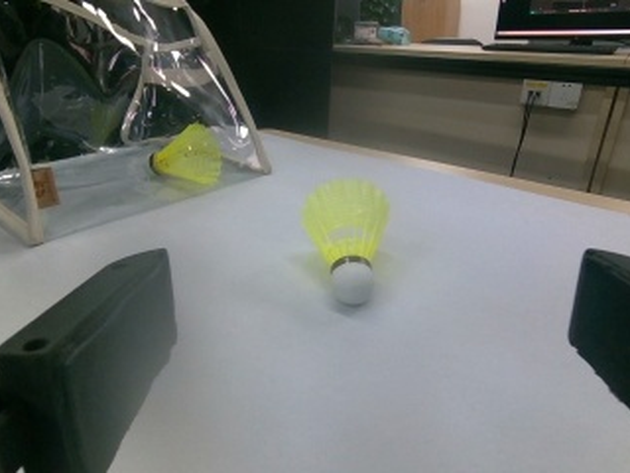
Between pixel 296,170 and pixel 241,347, which is nearer the lens?
pixel 241,347
how far apart pixel 623,95 and pixel 296,170
Round it. Write numbers in words.
one hundred twelve centimetres
Estimate the distance from the camera to pixel 284,284. Round it. Write numbers in words.
twenty-nine centimetres
How far is pixel 623,95 from where the picture was taken? Round it. Write numbers in words.
one hundred fourteen centimetres
How much more distant than pixel 351,383 is pixel 471,123? Round it. Write numbers in words.
one hundred twenty-one centimetres
how far away is pixel 583,101 from the camera in this shot
Round it. Write numbers in words.
one hundred twenty centimetres
